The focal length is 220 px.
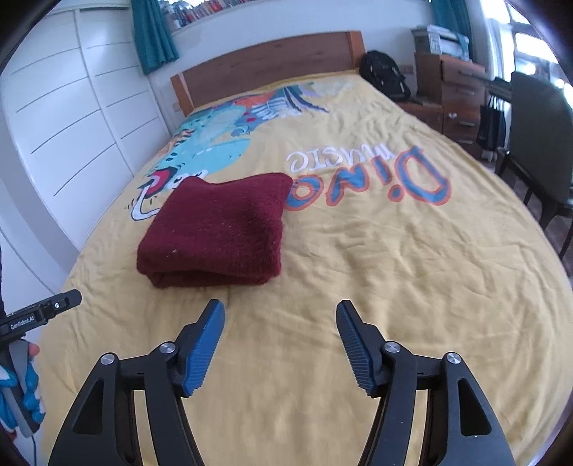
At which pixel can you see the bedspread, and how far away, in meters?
[394, 269], 0.259 meters

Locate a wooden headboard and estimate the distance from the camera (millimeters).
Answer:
(265, 68), 1269 millimeters

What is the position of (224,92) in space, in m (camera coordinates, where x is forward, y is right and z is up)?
(1.414, -0.471, 1.204)

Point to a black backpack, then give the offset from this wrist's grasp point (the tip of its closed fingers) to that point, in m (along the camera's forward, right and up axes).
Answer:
(385,77), offset (0.940, 0.702, 1.179)

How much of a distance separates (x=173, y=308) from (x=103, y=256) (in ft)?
1.201

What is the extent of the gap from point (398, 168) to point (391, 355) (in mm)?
449

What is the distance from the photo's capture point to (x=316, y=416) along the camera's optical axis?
171 mm

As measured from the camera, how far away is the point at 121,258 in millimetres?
419

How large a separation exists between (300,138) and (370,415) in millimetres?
688

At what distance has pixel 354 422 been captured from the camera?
157 millimetres

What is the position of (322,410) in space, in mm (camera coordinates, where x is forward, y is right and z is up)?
(174, 39, -168)

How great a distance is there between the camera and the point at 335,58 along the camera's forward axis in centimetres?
116.6

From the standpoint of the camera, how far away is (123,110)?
3.629 ft

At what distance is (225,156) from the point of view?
67.0cm

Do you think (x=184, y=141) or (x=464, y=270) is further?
(x=184, y=141)

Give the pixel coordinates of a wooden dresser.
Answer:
(455,89)

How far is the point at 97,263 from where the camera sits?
0.442 m

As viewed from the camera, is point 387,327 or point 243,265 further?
point 243,265

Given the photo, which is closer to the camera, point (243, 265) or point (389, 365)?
point (389, 365)

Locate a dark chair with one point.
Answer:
(537, 151)

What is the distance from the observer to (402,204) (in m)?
0.333

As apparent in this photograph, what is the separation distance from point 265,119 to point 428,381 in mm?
1093
